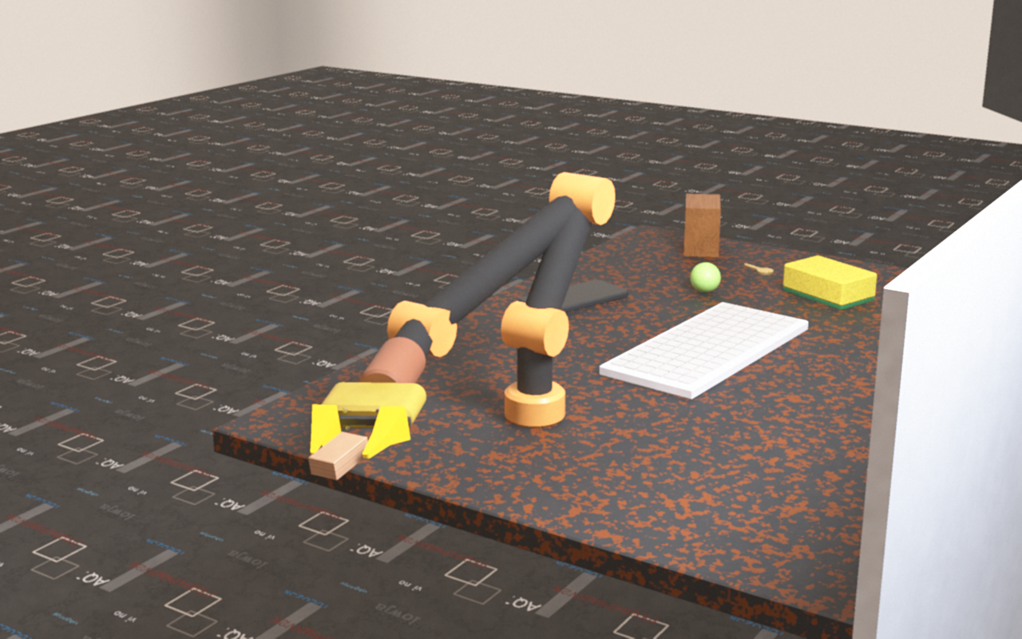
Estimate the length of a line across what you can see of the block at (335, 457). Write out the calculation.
Actual span ≈ 5.7 cm
Opposite edges: (315, 474), (363, 437)
Span in the image = √((363 - 315)² + (474 - 437)²) = 61 px
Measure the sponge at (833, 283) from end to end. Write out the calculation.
Actual span ≈ 13.0 cm
Opposite edges: (784, 269), (873, 296)
Span in the image = √((873 - 784)² + (296 - 269)²) = 93 px
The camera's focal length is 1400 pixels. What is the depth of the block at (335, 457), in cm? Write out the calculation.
Distance from the camera = focal length × actual span / span in the image = 1400 × 5.7 / 61 = 130.8 cm
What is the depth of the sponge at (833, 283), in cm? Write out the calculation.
Distance from the camera = focal length × actual span / span in the image = 1400 × 13.0 / 93 = 195.7 cm
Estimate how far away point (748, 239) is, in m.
4.664
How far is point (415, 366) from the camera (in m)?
1.436
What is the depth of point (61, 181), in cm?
546.0
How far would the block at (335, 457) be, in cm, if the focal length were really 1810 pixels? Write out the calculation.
Distance from the camera = focal length × actual span / span in the image = 1810 × 5.7 / 61 = 169.1 cm
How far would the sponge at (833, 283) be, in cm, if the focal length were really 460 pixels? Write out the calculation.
Distance from the camera = focal length × actual span / span in the image = 460 × 13.0 / 93 = 64.3 cm
